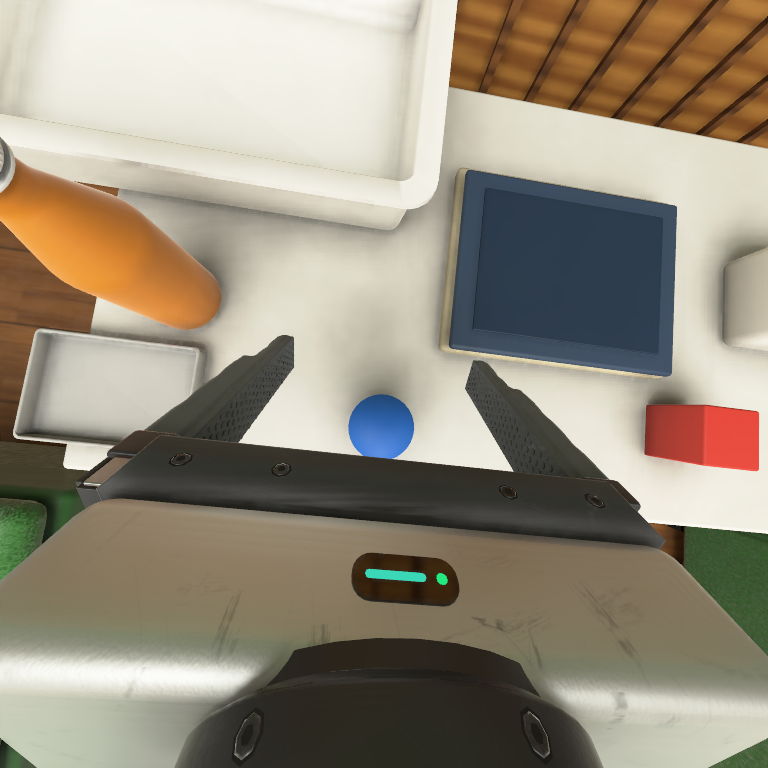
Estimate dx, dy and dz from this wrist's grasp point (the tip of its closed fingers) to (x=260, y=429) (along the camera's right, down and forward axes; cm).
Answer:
(-10.9, 5.6, 4.4)

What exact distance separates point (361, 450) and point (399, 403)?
43 mm

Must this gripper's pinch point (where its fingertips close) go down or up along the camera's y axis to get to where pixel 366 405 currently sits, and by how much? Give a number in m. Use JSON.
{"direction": "down", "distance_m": 0.030}

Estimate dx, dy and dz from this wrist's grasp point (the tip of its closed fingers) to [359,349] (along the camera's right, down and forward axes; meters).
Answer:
(-0.022, -0.017, 0.056)

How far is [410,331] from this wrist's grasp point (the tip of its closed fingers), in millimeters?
75

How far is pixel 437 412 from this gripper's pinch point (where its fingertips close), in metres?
0.087

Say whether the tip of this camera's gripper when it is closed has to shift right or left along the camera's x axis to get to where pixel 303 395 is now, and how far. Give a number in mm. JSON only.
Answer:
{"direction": "left", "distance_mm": 73}

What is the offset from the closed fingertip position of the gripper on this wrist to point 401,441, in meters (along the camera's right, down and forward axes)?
(0.013, 0.056, -0.007)

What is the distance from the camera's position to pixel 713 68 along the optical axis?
0.676m

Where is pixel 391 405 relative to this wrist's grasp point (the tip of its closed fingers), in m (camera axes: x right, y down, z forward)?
(0.006, 0.030, -0.005)

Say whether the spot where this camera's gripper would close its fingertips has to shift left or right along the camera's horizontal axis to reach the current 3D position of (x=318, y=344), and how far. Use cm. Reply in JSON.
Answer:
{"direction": "left", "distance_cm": 6.0}

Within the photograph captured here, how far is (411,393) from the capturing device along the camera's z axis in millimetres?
264

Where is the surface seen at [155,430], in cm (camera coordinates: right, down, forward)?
(-7.4, 1.5, 9.2)

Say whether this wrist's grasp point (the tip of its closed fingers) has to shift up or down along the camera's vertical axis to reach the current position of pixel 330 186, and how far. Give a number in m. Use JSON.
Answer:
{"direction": "up", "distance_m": 0.125}

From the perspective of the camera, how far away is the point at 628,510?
74 millimetres

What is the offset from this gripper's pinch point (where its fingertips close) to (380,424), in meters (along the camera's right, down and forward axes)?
(-0.002, 0.043, -0.009)

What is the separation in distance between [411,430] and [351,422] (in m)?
0.044

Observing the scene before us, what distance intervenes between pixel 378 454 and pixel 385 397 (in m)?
0.041

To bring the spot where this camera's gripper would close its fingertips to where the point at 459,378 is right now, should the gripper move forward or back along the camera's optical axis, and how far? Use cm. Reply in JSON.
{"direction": "forward", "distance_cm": 6.1}

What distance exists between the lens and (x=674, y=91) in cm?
73.0
